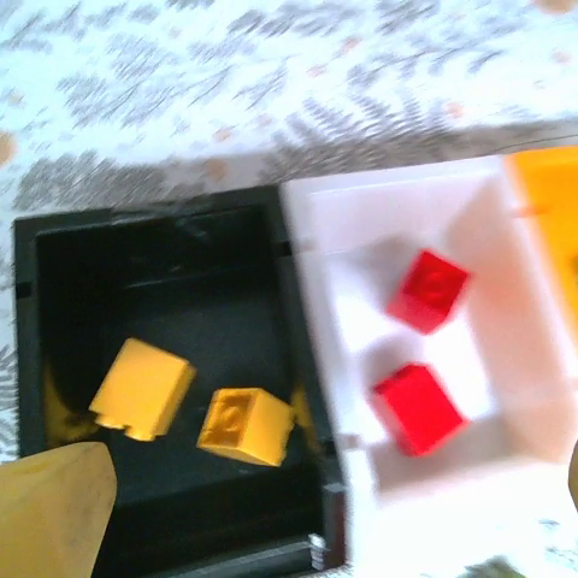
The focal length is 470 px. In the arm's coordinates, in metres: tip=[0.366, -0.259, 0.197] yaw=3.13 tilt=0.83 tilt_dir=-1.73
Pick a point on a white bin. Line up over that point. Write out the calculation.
White bin: pixel (340, 241)
Spot straight below the gripper: (290, 465)
Error right in the picture ≈ 0.028 m
Error up in the picture ≈ 0.126 m
Picture right, in the arm's axes = (cos(yaw), sin(yaw)) = (cos(3.13), sin(3.13)) = (-1.000, 0.012)
Picture up, in the arm's axes = (-sin(yaw), cos(yaw)) = (-0.012, -1.000)
Move = error right · picture right + error up · picture up = 0.028 · (-1.000, 0.012) + 0.126 · (-0.012, -1.000) = (-0.030, -0.126) m
Target = tip + move = (0.366, -0.259) + (-0.030, -0.126) = (0.336, -0.385) m
Length of the move = √((-0.030)² + (-0.126)²) = 0.130 m
Lined up already (within 0.02 m)? 0.130 ≥ 0.02, so no
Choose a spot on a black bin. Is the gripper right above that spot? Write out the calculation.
Black bin: pixel (63, 253)
Spot straight below the gripper: (290, 465)
Error right in the picture ≈ -0.111 m
Error up in the picture ≈ 0.094 m
Picture right, in the arm's axes = (cos(yaw), sin(yaw)) = (cos(3.13), sin(3.13)) = (-1.000, 0.012)
Picture up, in the arm's axes = (-sin(yaw), cos(yaw)) = (-0.012, -1.000)
Move = error right · picture right + error up · picture up = -0.111 · (-1.000, 0.012) + 0.094 · (-0.012, -1.000) = (0.110, -0.095) m
Target = tip + move = (0.366, -0.259) + (0.110, -0.095) = (0.476, -0.354) m
Length of the move = √(0.110² + (-0.095)²) = 0.145 m
Lined up (within 0.02 m)? 0.145 ≥ 0.02, so no
